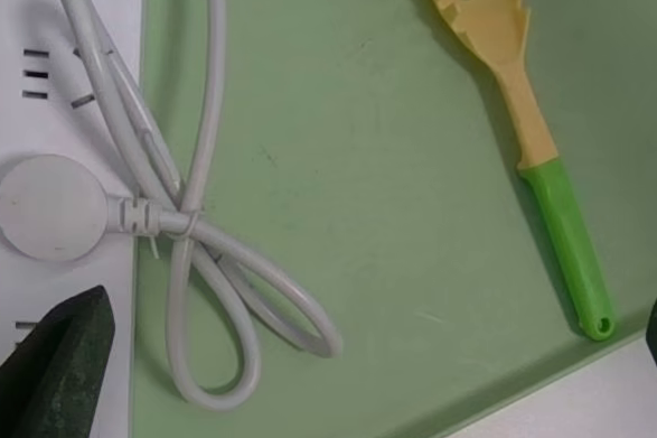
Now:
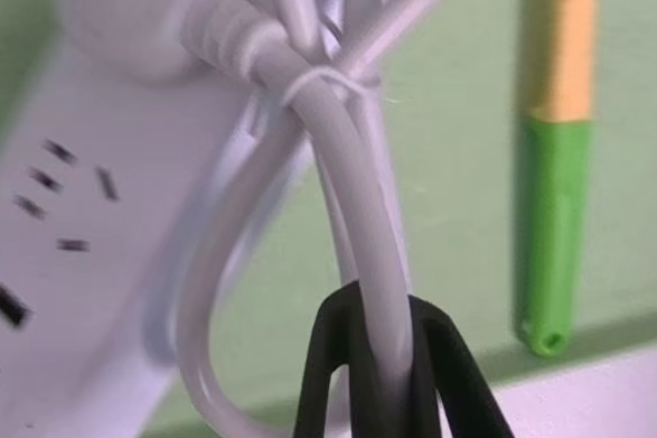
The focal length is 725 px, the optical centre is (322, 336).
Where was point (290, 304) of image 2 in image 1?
[391, 348]
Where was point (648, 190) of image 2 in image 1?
[634, 197]
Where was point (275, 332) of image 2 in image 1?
[387, 372]
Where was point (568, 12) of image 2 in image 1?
[513, 96]
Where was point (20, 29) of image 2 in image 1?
hidden
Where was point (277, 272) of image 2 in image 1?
[375, 327]
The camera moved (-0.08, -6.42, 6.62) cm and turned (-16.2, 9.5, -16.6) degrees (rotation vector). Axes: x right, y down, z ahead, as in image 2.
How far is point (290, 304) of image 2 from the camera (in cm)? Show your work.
In image 1: (391, 348)
Lens distortion: small
With the camera's turn undone = (391, 348) rotated by (16.2, -9.5, 16.6) degrees = (296, 143)
Parallax in y = 143 − 304 = -161 px
Pixels from centre = 143 − 336 = -193 px
Depth = (focal length × move down − pixels from centre × move ahead) / parallax = (725 × (-6.42) − (-193) × 6.62) / (-161) = (-4654.5 − (-1277.66)) / (-161) = -3376.84 / (-161) = 21.0 cm
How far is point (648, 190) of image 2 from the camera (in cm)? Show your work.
In image 1: (634, 197)
Lens distortion: small
With the camera's turn undone = (634, 197) rotated by (16.2, -9.5, 16.6) degrees = (576, 69)
Parallax in y = 69 − 190 = -121 px
Pixels from centre = 69 − 336 = -267 px
Depth = (focal length × move down − pixels from centre × move ahead) / parallax = (725 × (-6.42) − (-267) × 6.62) / (-121) = (-4654.5 − (-1767.54)) / (-121) = -2886.96 / (-121) = 23.9 cm
